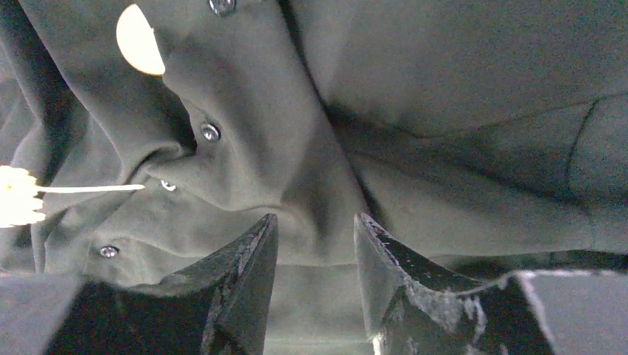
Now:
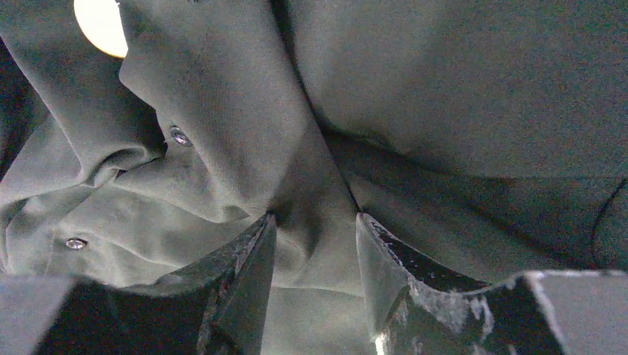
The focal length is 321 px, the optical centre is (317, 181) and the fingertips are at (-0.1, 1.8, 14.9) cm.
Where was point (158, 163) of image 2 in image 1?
[190, 159]
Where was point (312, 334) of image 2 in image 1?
[336, 308]
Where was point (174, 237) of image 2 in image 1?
[202, 231]
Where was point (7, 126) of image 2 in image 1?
[52, 143]
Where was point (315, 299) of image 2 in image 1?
[334, 274]
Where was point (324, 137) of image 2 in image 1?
[332, 124]
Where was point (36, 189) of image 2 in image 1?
[74, 201]
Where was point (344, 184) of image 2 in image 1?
[349, 166]
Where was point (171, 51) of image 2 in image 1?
[205, 59]
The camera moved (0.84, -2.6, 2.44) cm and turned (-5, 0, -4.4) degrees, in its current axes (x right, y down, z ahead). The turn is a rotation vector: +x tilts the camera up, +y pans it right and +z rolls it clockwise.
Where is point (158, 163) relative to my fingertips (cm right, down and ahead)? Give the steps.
Same point in image 1: (190, 159)
Lens distortion: small
Corrected for the turn = (190, 159) rotated by (5, 0, 4.4) degrees = (192, 121)
Disparity in y = 121 - 163 = -42 px
Pixels from centre = 121 - 181 = -60 px
Depth = (focal length * move down - pixels from centre * move ahead) / disparity = (321 * (-2.6) - (-60) * 2.44) / (-42) = (-834.6 - (-146.4)) / (-42) = -688.2 / (-42) = 16.4 cm
Right of the camera = (x - centre x) * depth / focal length = (158 - 317) * 16.4 / 321 = -8.1 cm
Down from the camera = (y - centre y) * depth / focal length = (163 - 181) * 16.4 / 321 = -0.9 cm
Offset = (right, down, depth) - fingertips = (-8.1, -0.9, 16.4) - (-0.1, 1.8, 14.9) = (-8.0, -2.7, 1.5) cm
If I closed now, would that point be between the fingertips? no
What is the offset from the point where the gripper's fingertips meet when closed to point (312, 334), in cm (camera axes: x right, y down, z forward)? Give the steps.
Same point in image 1: (336, 308)
Lens distortion: small
Corrected for the turn = (336, 308) rotated by (5, 0, 4.4) degrees = (327, 278)
Disparity in y = 278 - 334 = -56 px
Pixels from centre = 278 - 181 = 97 px
Depth = (focal length * move down - pixels from centre * move ahead) / disparity = (321 * (-2.6) - 97 * 2.44) / (-56) = (-834.6 - 236.68) / (-56) = -1071.28 / (-56) = 19.1 cm
Right of the camera = (x - centre x) * depth / focal length = (312 - 317) * 19.1 / 321 = -0.3 cm
Down from the camera = (y - centre y) * depth / focal length = (334 - 181) * 19.1 / 321 = 9.1 cm
Offset = (right, down, depth) - fingertips = (-0.3, 9.1, 19.1) - (-0.1, 1.8, 14.9) = (-0.2, 7.3, 4.2) cm
If I closed now, would that point be between the fingertips? no
